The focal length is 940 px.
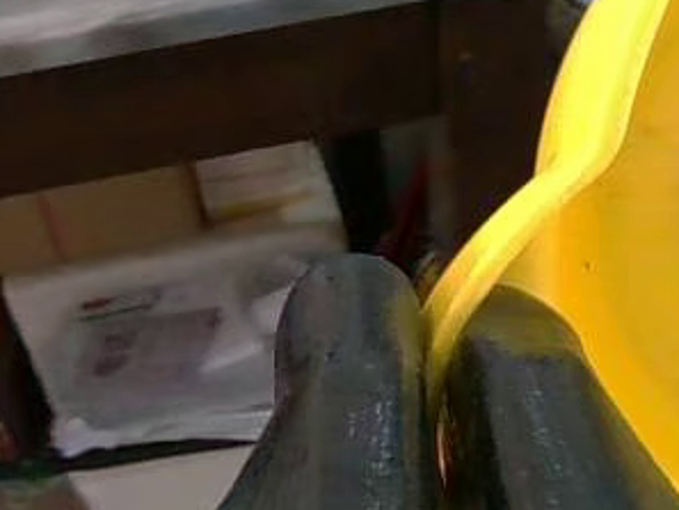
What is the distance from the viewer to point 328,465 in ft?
0.213

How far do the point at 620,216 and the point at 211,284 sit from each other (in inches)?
35.39

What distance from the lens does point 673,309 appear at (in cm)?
14.3

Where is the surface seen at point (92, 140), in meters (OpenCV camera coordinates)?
(-0.130, -0.060, 0.495)

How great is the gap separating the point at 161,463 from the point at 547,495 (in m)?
0.890

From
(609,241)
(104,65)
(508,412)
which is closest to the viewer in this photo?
(508,412)

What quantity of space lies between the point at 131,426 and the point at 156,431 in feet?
0.078

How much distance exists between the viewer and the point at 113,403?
90.1cm

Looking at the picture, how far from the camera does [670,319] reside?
143mm

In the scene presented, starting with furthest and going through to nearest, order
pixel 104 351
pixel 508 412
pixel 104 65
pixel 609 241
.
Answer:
pixel 104 351, pixel 104 65, pixel 609 241, pixel 508 412

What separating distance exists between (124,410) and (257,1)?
0.549 meters

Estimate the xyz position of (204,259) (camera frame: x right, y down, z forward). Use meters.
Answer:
(-0.149, 0.005, 1.045)

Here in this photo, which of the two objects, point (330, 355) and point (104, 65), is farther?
point (104, 65)

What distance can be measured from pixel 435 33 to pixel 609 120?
407mm

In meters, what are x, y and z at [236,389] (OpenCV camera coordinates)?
(-0.098, 0.130, 0.902)

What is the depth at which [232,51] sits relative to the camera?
0.464 m

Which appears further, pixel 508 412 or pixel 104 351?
pixel 104 351

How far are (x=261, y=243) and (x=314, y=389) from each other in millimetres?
981

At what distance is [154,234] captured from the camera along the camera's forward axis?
1043 mm

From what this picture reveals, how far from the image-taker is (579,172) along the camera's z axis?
3.40 inches

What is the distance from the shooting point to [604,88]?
87 mm

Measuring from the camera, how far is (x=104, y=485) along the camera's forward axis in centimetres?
92.3
